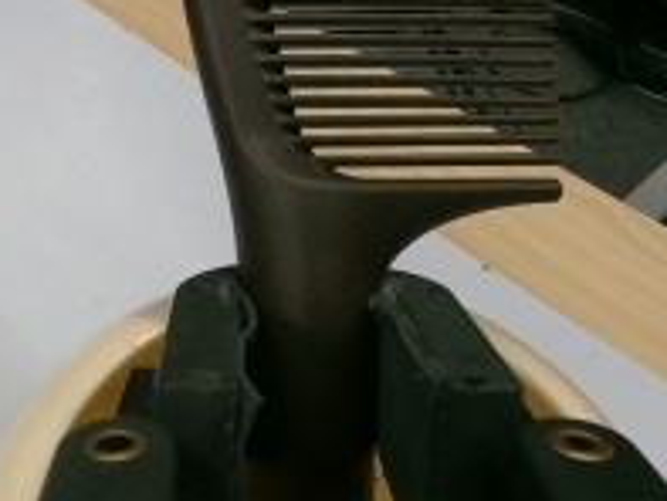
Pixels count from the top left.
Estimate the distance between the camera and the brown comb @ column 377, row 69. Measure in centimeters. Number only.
8.4
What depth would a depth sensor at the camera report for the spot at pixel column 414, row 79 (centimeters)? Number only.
8.6
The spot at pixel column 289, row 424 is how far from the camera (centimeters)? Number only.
8.7
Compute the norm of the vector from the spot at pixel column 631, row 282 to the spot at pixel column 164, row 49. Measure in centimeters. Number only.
23.4
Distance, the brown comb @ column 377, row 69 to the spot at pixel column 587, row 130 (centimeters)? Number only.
144.9
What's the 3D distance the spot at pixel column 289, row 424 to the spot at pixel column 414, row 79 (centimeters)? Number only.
4.2
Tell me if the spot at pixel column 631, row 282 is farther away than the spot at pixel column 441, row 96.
Yes
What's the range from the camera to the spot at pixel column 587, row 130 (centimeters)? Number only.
144.3
